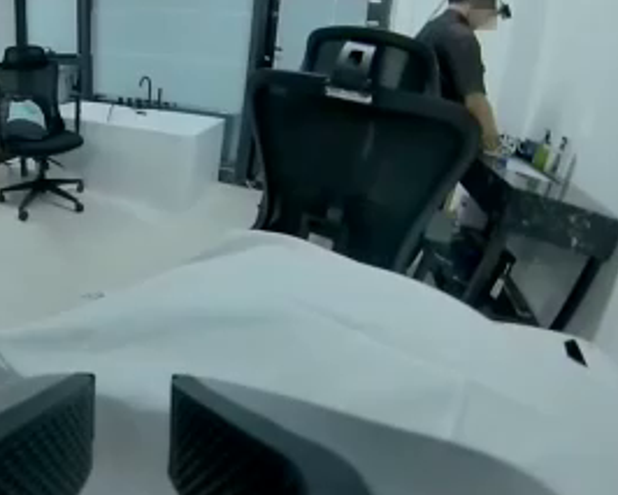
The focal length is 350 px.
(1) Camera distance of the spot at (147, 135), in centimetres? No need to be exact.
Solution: Relative to the camera, the spot at (147, 135) sits at a depth of 208 centimetres.
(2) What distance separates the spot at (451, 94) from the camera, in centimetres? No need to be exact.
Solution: The distance between the lens and the spot at (451, 94) is 150 centimetres.
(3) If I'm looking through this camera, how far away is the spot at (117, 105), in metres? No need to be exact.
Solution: Along the camera's viewing axis, the spot at (117, 105) is 2.68 metres out.
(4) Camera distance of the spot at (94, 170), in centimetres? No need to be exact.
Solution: The distance from the camera to the spot at (94, 170) is 220 centimetres.
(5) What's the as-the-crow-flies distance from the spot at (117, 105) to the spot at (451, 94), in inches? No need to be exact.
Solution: The distance from the spot at (117, 105) to the spot at (451, 94) is 105 inches.
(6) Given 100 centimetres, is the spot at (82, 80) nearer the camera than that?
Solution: No
